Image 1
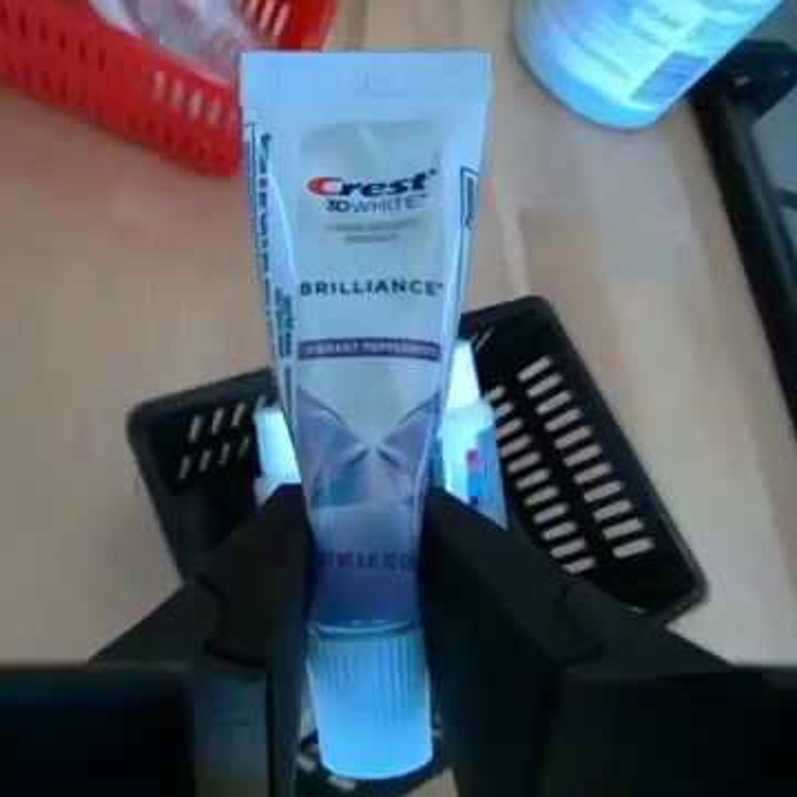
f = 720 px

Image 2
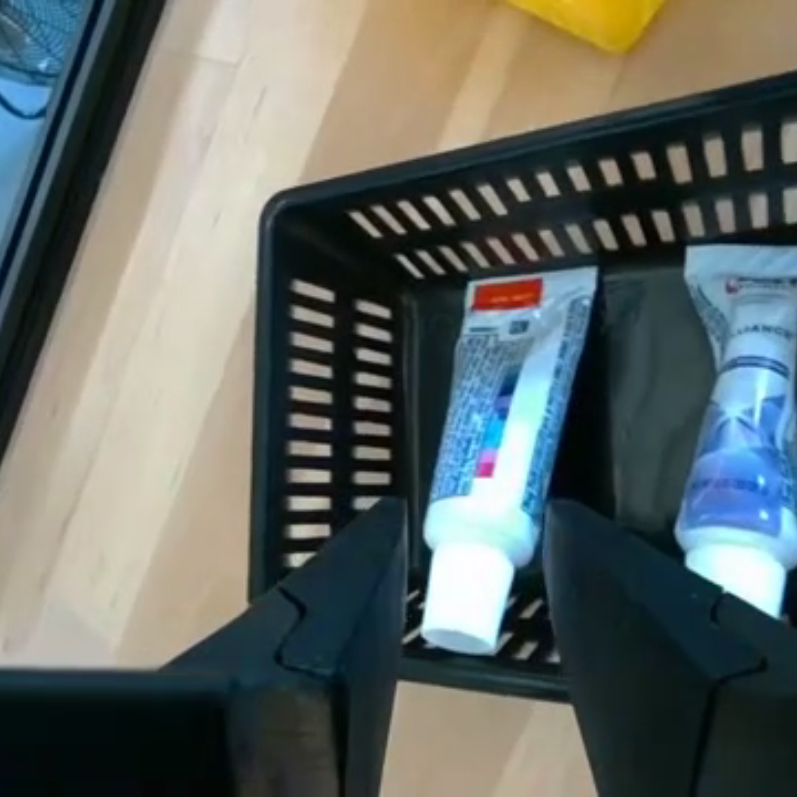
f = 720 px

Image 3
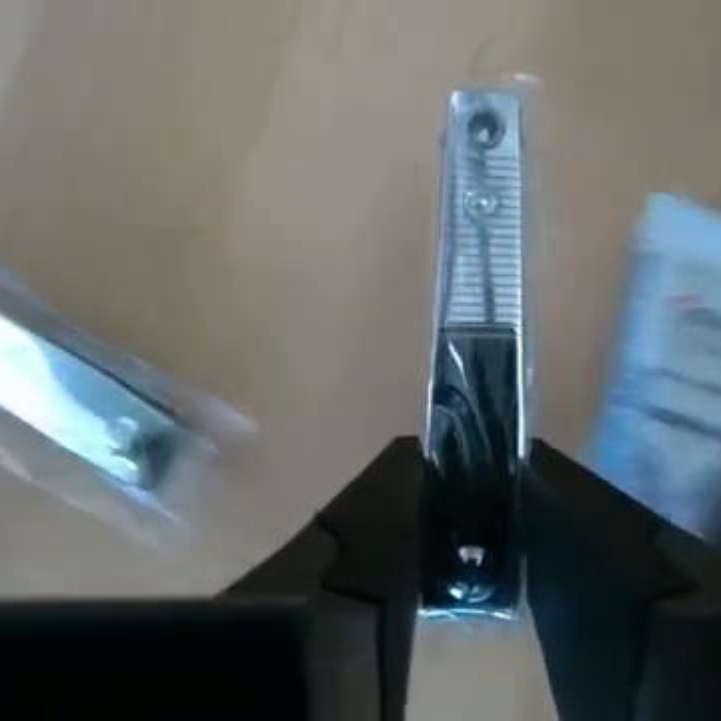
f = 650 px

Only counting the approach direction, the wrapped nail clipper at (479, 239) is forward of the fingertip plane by 0.3 in.
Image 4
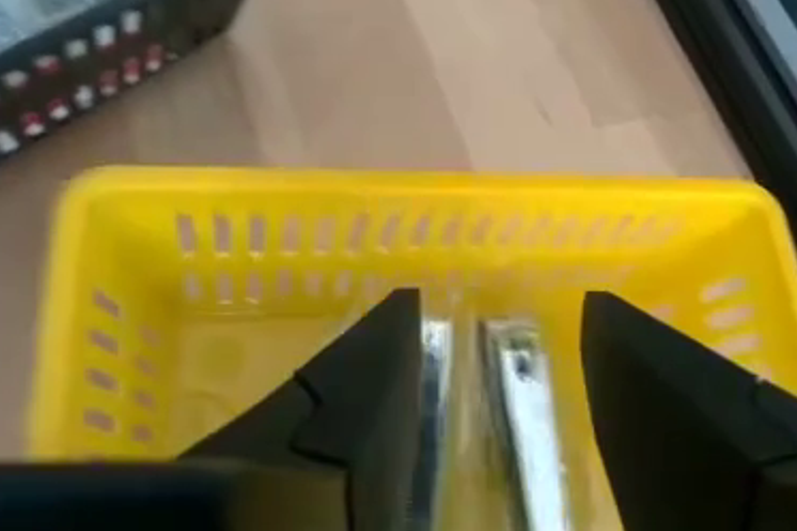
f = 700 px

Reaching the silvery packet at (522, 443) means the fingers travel 0.3 in to the right, 2.3 in down and 1.6 in forward.
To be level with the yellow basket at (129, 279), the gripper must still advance 1.1 in.
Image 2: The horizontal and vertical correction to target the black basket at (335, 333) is 1.2 in to the left and 0.3 in up.
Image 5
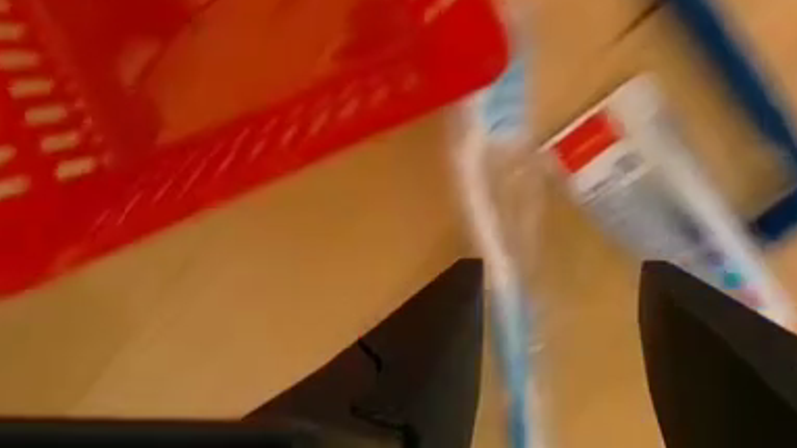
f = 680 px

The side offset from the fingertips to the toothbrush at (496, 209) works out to 0.4 in to the left.
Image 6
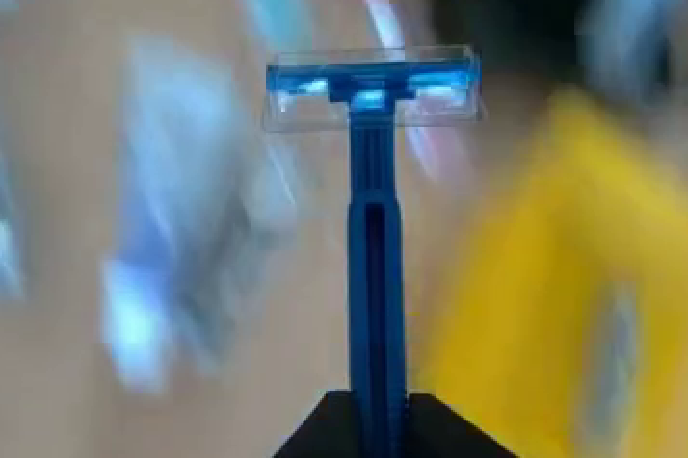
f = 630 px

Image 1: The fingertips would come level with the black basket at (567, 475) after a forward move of 5.2 in.
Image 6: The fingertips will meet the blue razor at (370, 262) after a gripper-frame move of 0.1 in to the left, 1.1 in up and 0.0 in forward.
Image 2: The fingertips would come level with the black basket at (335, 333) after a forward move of 3.6 in.
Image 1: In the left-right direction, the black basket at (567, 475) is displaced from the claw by 3.4 in to the right.
